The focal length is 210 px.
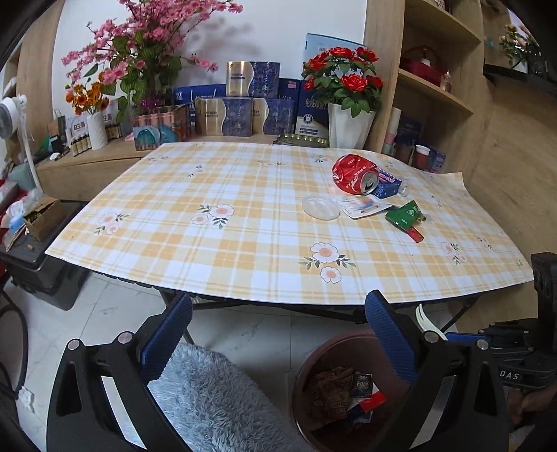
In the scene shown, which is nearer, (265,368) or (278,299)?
(278,299)

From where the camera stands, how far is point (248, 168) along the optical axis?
47.6 cm

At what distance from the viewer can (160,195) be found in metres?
0.362

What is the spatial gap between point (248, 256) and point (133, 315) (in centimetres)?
68.3

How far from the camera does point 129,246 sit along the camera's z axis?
0.252m

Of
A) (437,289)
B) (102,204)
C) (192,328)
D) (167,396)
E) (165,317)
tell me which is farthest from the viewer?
(192,328)

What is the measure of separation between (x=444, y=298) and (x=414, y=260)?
8.1 centimetres

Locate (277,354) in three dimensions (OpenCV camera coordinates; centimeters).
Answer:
(0.1, 39.9, 60.9)

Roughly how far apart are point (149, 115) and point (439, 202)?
39.07 inches

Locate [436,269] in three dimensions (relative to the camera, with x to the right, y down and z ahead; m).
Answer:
(0.257, 0.063, 0.271)

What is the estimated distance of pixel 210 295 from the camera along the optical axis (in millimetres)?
216

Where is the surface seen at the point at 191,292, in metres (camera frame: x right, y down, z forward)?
(-0.093, 0.067, 0.215)

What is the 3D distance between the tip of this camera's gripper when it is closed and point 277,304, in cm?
10.0

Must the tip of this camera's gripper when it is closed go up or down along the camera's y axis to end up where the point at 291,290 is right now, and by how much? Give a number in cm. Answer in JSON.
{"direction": "down", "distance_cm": 3.1}

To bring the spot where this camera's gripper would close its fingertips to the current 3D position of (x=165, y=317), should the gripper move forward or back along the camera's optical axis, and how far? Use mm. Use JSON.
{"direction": "back", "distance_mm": 50}

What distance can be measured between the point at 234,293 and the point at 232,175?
295 mm

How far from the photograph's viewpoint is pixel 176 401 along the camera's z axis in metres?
0.105

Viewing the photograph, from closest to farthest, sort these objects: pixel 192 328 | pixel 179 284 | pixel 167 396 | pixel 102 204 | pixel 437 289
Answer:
pixel 167 396 → pixel 179 284 → pixel 437 289 → pixel 102 204 → pixel 192 328

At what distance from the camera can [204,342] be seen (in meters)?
0.611

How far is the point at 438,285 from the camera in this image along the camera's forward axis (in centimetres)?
24.5

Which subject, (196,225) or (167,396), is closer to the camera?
(167,396)

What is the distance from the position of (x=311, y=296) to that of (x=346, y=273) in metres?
0.062

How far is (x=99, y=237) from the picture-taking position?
0.839ft

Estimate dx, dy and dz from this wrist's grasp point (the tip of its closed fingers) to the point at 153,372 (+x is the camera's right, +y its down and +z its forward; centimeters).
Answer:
(-4.7, 1.9, -7.2)

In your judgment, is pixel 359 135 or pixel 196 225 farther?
pixel 359 135

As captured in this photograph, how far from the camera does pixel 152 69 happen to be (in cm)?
64.5

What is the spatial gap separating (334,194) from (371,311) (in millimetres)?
344
